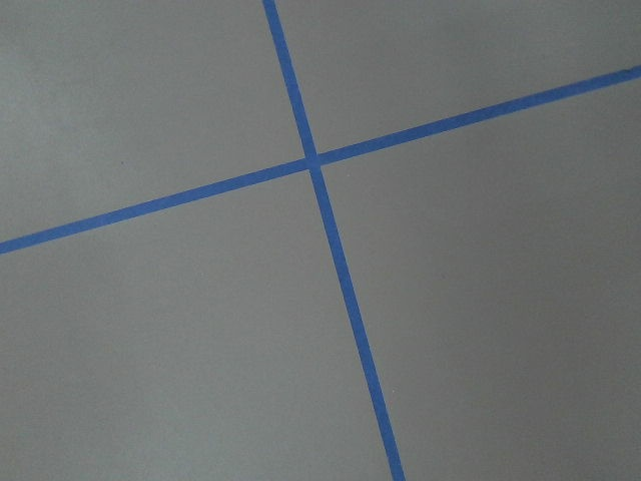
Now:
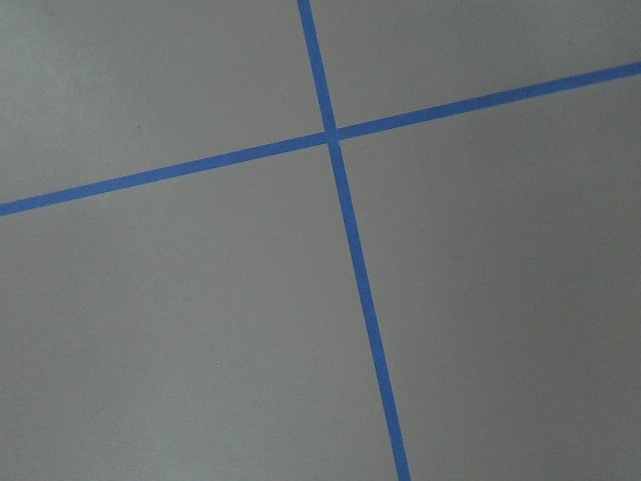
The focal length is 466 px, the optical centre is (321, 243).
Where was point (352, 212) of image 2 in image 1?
[336, 236]
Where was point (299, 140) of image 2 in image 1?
[281, 168]
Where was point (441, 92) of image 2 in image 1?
[417, 113]
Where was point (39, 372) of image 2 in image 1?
[39, 408]
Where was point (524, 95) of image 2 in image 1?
[499, 112]
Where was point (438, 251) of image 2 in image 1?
[423, 269]
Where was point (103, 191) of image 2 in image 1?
[91, 228]
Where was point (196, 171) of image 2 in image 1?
[182, 203]
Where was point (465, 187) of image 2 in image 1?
[446, 206]
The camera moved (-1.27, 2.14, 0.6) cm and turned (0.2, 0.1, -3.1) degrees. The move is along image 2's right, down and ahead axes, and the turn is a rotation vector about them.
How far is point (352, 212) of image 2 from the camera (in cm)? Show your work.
In image 1: (336, 236)
Lens distortion: small
Without the rotation = (336, 236) rotated by (-0.2, -0.1, 3.1) degrees = (335, 238)
Parallax in y = 238 - 212 = 26 px
Pixels from centre = 238 - 243 = -5 px
Depth = (focal length * move down - pixels from centre * move ahead) / parallax = (466 * 2.14 - (-5) * 0.6) / 26 = (997.24 - (-3)) / 26 = 1000.24 / 26 = 38.5 cm
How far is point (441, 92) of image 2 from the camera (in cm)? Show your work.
In image 1: (417, 113)
Lens distortion: small
Without the rotation = (417, 113) rotated by (-0.2, -0.1, 3.1) degrees = (423, 120)
Parallax in y = 120 - 92 = 28 px
Pixels from centre = 120 - 243 = -123 px
Depth = (focal length * move down - pixels from centre * move ahead) / parallax = (466 * 2.14 - (-123) * 0.6) / 28 = (997.24 - (-73.8)) / 28 = 1071.04 / 28 = 38.3 cm
